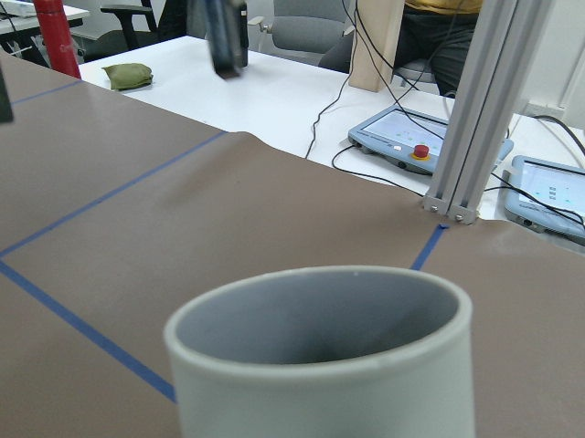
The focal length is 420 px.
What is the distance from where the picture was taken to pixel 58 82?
33.85 inches

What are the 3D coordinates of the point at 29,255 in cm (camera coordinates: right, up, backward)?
(-28.8, -4.2, -46.1)

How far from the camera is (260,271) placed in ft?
1.52

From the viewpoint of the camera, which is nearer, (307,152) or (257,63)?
(307,152)

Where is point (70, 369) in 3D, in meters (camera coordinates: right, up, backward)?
(-0.189, -0.128, -0.357)

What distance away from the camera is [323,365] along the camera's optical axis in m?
0.11

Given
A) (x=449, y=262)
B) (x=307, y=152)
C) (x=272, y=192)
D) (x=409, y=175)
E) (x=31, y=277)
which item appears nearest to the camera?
(x=31, y=277)

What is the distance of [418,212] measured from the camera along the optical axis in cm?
56.0

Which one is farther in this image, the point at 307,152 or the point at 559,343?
the point at 307,152

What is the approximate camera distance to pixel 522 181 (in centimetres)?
79.5

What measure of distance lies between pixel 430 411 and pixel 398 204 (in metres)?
0.47

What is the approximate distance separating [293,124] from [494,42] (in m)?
0.61

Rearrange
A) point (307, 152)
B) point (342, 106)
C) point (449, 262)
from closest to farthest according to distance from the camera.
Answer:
1. point (449, 262)
2. point (307, 152)
3. point (342, 106)

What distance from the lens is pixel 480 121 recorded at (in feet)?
1.54

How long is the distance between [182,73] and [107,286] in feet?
3.12

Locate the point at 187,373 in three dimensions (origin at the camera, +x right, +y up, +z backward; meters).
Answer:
(-0.032, -0.047, -0.127)

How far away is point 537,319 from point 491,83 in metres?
0.25

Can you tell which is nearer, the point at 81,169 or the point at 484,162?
the point at 484,162

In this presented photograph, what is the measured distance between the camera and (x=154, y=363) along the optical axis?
36.6cm

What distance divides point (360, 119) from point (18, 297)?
2.706 ft

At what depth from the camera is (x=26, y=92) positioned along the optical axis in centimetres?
80.8

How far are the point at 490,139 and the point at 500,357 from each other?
0.24 meters

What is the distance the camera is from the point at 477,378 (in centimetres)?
37.3
